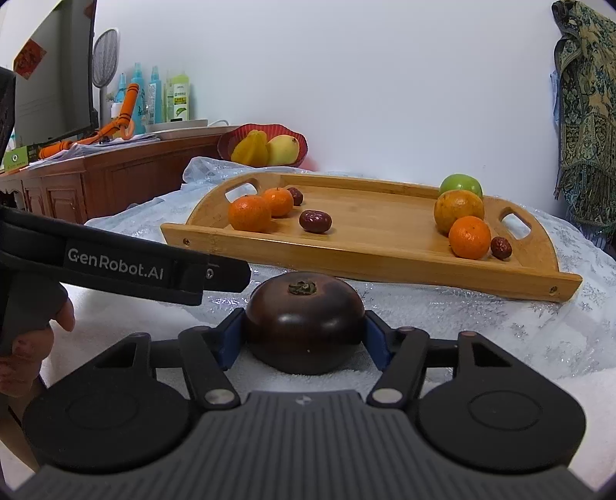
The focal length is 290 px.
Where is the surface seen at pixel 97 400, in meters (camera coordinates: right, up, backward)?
(-0.047, -0.035, -0.045)

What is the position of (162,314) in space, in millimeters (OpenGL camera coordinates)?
(-96, -46, -171)

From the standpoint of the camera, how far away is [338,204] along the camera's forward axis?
36.1 centimetres

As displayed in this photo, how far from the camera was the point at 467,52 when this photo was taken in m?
0.526

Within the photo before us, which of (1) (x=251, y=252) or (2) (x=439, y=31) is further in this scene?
(2) (x=439, y=31)

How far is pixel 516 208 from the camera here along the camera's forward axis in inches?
10.97

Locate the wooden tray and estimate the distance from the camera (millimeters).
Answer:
[385, 265], 200 millimeters

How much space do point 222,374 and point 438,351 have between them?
7.0cm

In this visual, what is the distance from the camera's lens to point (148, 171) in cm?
48.6

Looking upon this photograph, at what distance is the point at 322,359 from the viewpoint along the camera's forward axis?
0.115 meters

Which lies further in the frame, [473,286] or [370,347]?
[473,286]

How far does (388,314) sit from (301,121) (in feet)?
2.304

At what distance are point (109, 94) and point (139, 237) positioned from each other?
0.760m

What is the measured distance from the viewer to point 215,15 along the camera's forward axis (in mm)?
681

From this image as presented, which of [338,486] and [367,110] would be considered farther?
[367,110]

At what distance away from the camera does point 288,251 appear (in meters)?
0.218

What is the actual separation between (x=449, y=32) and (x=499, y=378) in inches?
32.20

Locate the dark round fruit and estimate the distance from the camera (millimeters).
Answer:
[305, 320], 114 millimeters

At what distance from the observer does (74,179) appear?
377 millimetres
